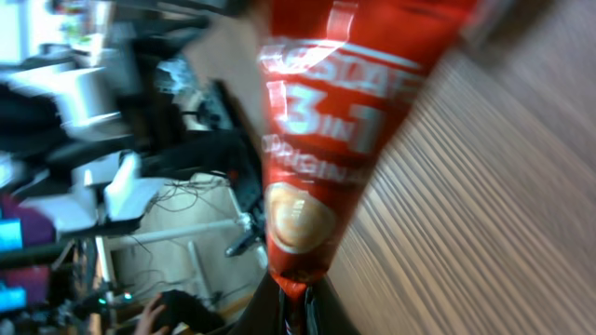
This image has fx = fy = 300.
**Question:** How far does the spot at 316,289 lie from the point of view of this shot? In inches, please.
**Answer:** roughly 2.9 in

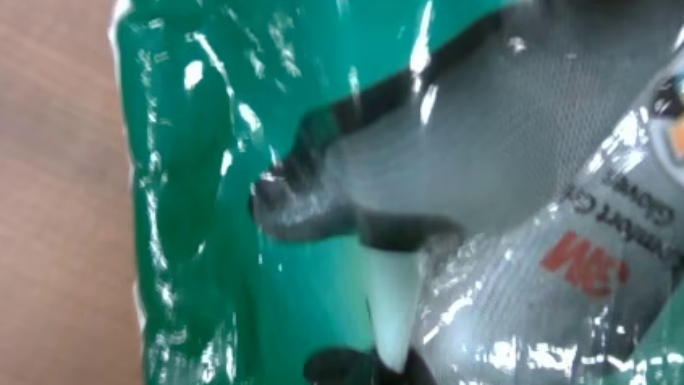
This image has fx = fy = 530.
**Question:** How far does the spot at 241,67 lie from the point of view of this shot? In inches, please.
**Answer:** roughly 3.3 in

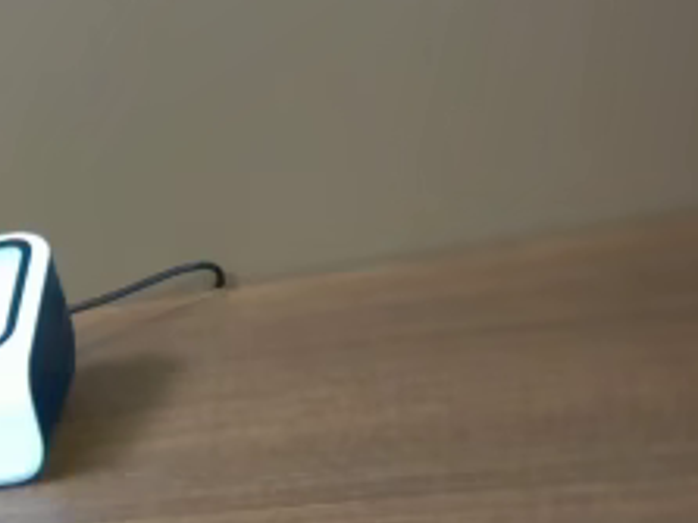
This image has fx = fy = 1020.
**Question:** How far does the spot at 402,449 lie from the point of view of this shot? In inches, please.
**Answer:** roughly 17.8 in

